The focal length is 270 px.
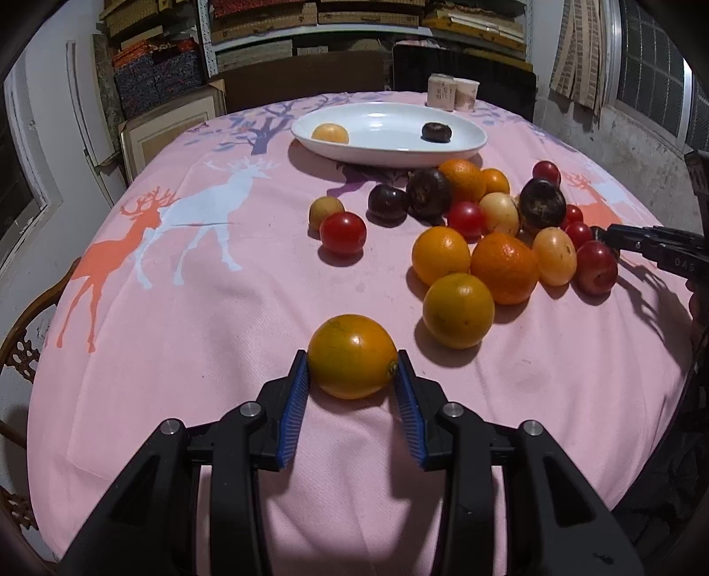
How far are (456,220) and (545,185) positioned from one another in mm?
80

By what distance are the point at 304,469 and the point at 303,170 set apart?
0.934 ft

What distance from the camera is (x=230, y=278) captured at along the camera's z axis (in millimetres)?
167

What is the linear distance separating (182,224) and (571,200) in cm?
42.4

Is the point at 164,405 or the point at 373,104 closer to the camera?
the point at 164,405

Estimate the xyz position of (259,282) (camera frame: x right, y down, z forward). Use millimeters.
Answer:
(-58, -6, 164)

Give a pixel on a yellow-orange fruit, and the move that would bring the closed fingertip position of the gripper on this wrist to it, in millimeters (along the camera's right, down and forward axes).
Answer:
(330, 133), offset (-22, -210, 135)

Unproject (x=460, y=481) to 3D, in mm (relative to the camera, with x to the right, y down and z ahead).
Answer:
(25, 43, 47)

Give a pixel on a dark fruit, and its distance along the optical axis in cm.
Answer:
(436, 131), 31.3 cm

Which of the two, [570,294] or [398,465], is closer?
[398,465]

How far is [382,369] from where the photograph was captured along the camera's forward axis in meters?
0.103

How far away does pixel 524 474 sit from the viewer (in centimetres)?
4.8

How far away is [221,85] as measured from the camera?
939 mm

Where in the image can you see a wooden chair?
(23, 338)

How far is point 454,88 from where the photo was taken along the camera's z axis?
461 mm

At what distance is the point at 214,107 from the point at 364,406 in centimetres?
147.4

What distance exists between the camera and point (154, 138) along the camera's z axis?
38.39 inches

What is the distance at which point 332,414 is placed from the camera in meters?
0.109

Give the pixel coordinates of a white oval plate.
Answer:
(469, 143)

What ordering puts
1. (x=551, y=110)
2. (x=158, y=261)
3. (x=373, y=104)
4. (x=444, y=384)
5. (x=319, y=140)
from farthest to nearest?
(x=551, y=110)
(x=373, y=104)
(x=319, y=140)
(x=158, y=261)
(x=444, y=384)

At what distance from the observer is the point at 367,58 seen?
1017 millimetres

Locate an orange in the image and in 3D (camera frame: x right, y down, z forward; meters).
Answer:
(352, 364), at (0.001, 0.027, 0.100)
